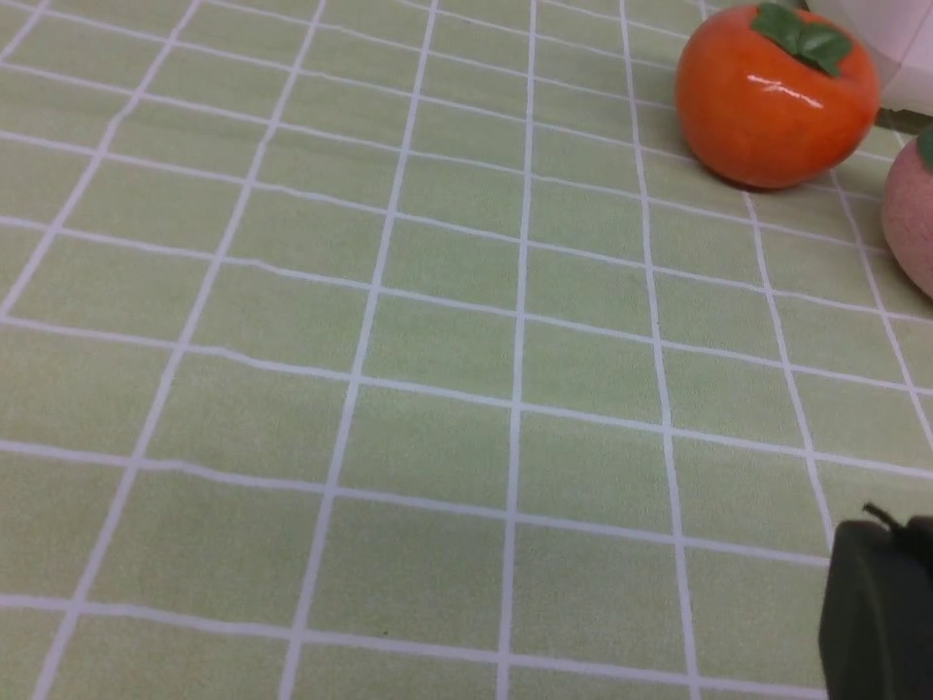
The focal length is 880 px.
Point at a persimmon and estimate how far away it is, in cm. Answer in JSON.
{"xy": [775, 81], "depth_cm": 33.5}
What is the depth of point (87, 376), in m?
0.23
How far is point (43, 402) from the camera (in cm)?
22.3
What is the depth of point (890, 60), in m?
0.41
